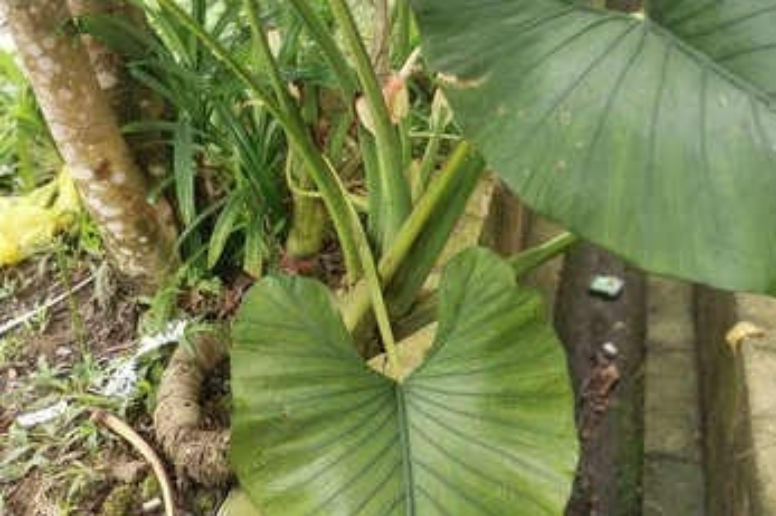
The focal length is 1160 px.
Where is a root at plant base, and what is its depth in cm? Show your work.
Position in the image: (188, 414)
Endpoints: (191, 338), (197, 483)
Size in the image = √((197 - 191)² + (483 - 338)²) = 145 px
Physical size ≈ 12.7 cm
Depth = focal length · physical size / size in the image = 1160 · 12.7 / 145 = 101.6 cm
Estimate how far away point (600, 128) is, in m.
0.75
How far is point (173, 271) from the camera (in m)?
1.21
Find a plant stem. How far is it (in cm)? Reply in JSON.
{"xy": [363, 65], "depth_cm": 96.9}
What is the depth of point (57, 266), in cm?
125.0
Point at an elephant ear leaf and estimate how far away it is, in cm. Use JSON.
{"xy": [723, 68], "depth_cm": 78.2}
